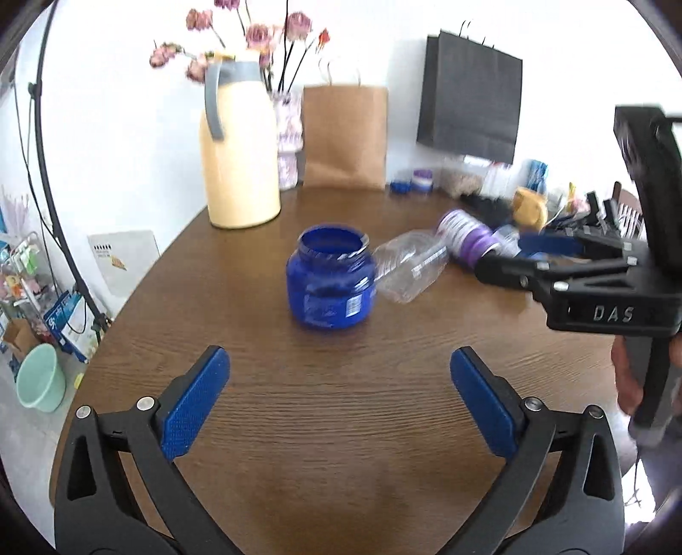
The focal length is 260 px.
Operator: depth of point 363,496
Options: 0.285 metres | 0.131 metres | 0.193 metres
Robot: 0.131 metres
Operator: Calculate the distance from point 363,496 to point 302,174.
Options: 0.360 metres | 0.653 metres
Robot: 0.653 metres
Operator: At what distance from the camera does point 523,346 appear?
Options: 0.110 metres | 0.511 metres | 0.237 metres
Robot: 0.237 metres
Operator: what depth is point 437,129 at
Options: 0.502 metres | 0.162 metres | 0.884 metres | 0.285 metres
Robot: 0.502 metres
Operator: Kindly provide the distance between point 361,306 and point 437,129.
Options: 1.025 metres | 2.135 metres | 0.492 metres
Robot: 0.492 metres
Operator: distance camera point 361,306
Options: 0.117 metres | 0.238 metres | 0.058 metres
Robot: 0.238 metres
